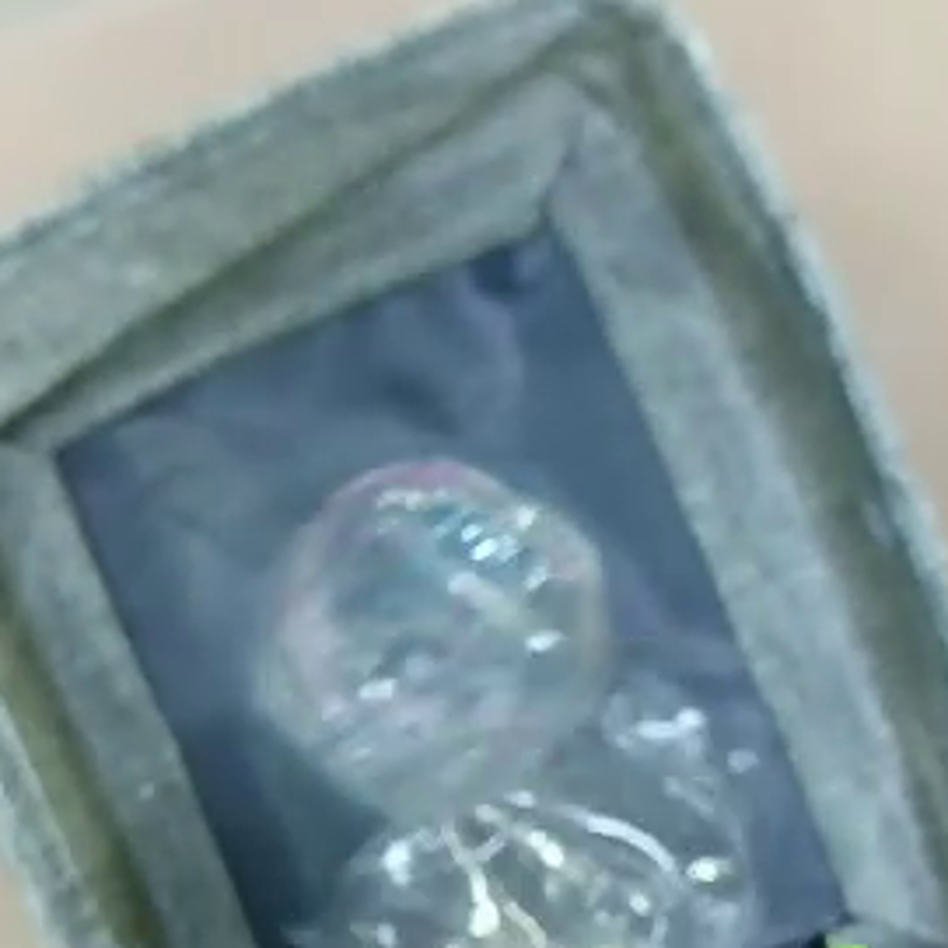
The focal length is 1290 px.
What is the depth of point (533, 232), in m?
0.34
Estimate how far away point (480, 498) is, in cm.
34.7
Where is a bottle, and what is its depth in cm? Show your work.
Pixel: (432, 620)
Endpoints: (279, 558), (580, 723)
Apparent size = sqrt((580 - 279)^2 + (723 - 558)^2) = 343 px
Physical size: about 9.3 cm
Depth = focal length * physical size / apparent size = 1290 * 9.3 / 343 = 35.0 cm
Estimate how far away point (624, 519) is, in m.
0.34
